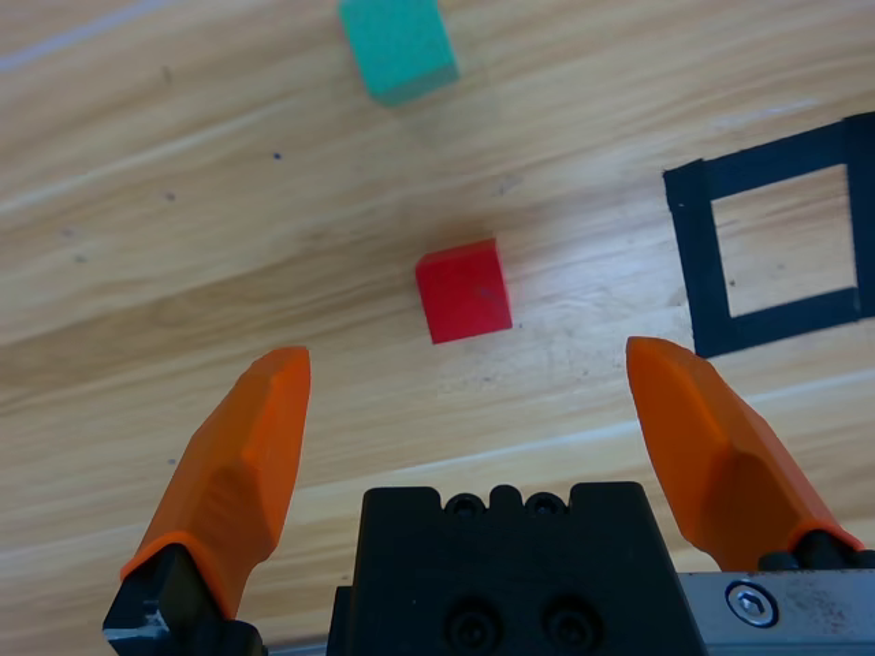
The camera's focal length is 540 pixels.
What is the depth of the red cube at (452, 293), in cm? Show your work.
Actual span ≈ 4.0 cm
Edges: (422, 301), (504, 282)
Apparent span = √((504 − 422)² + (301 − 282)²) = 84 px
Depth = focal length × actual span ÷ apparent span = 540 × 4.0 ÷ 84 = 25.7 cm
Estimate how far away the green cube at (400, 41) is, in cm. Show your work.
Actual span ≈ 4.1 cm
Edges: (354, 57), (445, 27)
Apparent span = √((445 − 354)² + (57 − 27)²) = 96 px
Depth = focal length × actual span ÷ apparent span = 540 × 4.1 ÷ 96 = 23.1 cm
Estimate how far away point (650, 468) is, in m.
0.313
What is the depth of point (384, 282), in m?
0.299
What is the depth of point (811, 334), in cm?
28.1
